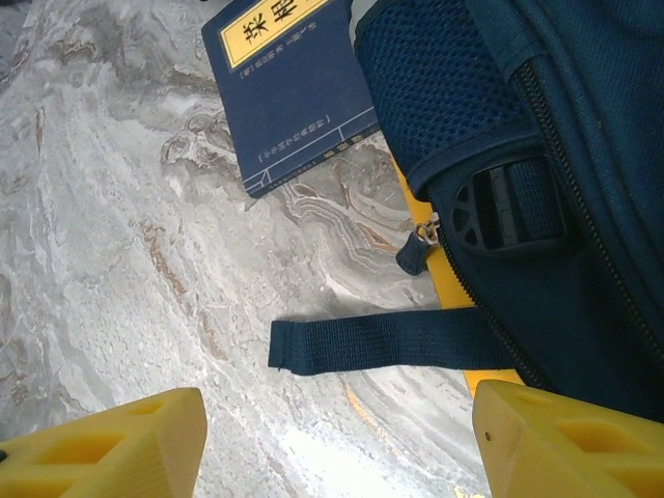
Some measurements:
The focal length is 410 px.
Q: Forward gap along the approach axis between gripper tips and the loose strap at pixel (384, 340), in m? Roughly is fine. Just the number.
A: 0.08
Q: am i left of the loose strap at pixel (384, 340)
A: Yes.
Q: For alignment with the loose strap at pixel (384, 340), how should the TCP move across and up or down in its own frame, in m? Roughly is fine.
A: right 0.02 / down 0.05
